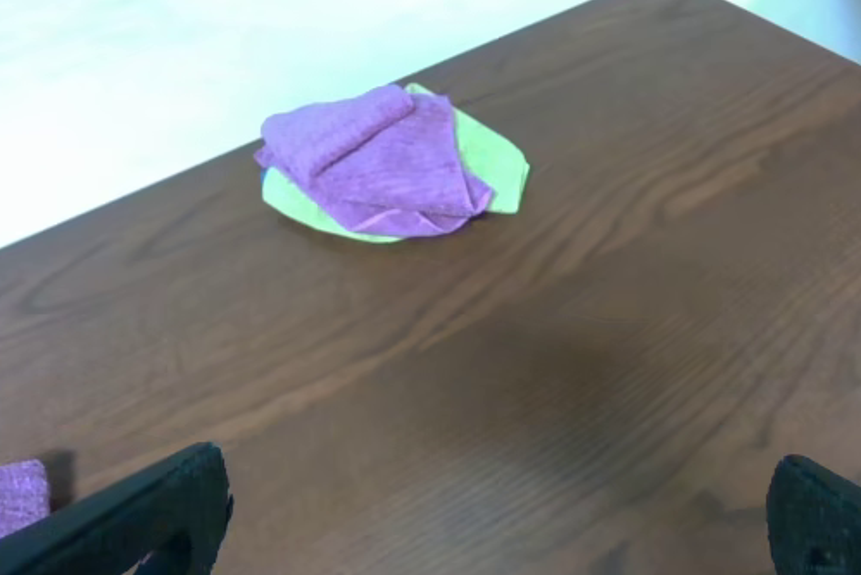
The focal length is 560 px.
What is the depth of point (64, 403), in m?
0.425
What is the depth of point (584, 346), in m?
0.392
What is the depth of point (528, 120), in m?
0.559
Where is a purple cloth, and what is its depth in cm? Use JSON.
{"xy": [366, 152], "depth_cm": 45.2}
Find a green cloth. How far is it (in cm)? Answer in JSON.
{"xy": [492, 157], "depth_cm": 48.6}
